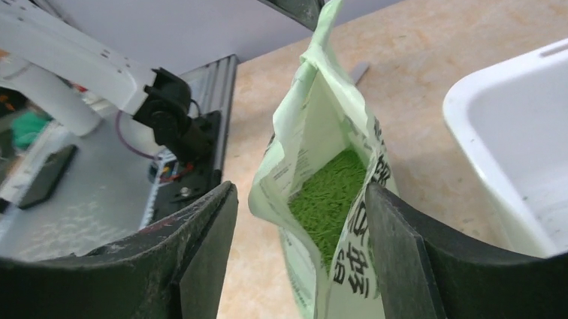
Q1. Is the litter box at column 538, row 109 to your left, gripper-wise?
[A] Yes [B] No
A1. [B] No

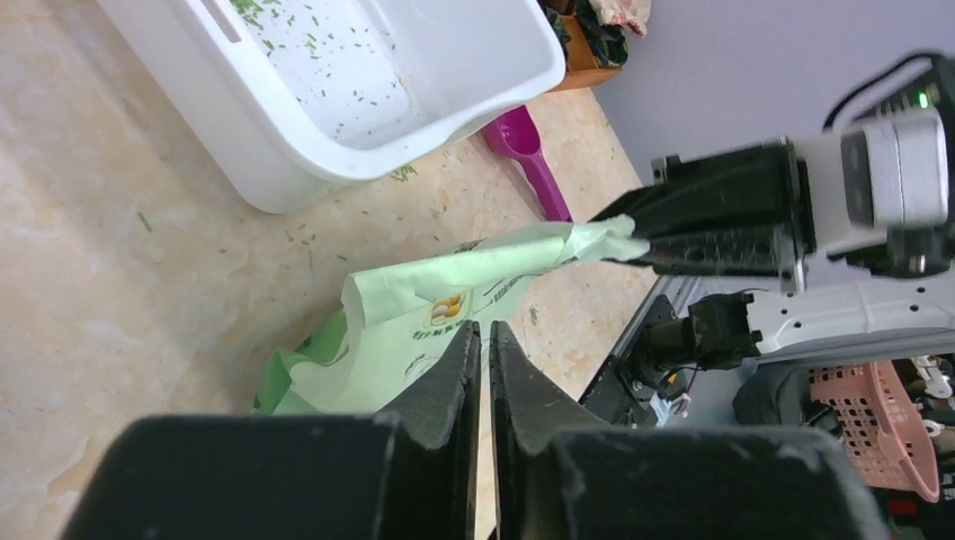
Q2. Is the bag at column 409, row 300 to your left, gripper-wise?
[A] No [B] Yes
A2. [B] Yes

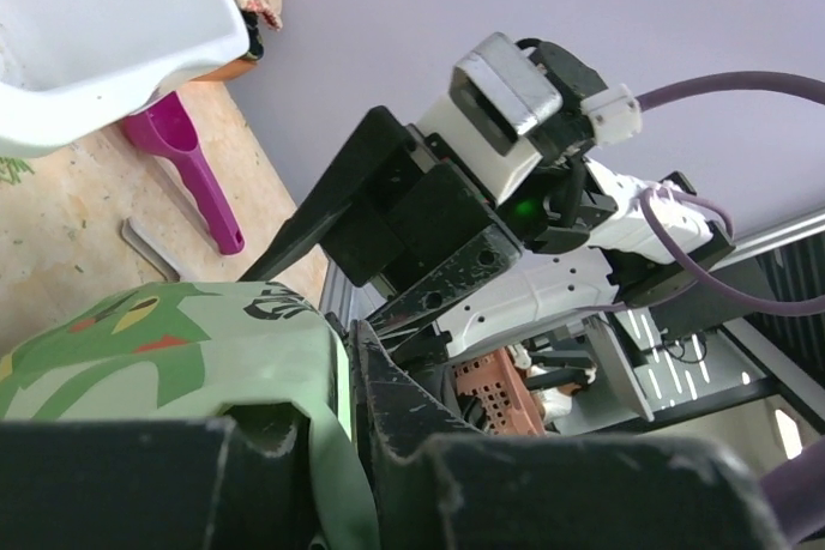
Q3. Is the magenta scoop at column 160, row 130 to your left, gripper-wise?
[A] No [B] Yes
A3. [B] Yes

